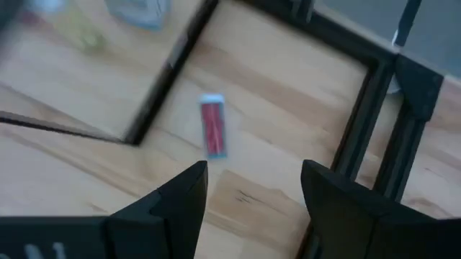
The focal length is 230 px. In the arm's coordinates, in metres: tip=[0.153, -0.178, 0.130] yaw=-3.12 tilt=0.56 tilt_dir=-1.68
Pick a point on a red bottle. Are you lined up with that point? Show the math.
Red bottle: pixel (212, 134)
Going straight down, the gripper lands at: (233, 175)
Offset right in the image ≈ -0.023 m
Offset up in the image ≈ 0.041 m
Image right, in the arm's axes = (cos(yaw), sin(yaw)) = (cos(-3.12), sin(-3.12)) = (-1.000, -0.022)
Image up, in the arm's axes = (-sin(yaw), cos(yaw)) = (0.022, -1.000)
Move = offset right × image right + offset up × image up = -0.023 × (-1.000, -0.022) + 0.041 × (0.022, -1.000) = (0.024, -0.040) m
Target = tip + move = (0.153, -0.178) + (0.024, -0.040) = (0.177, -0.218) m
Distance to move = √(0.024² + (-0.040)²) = 0.047 m
Lined up (within 0.02 m)? 0.047 ≥ 0.02, so no
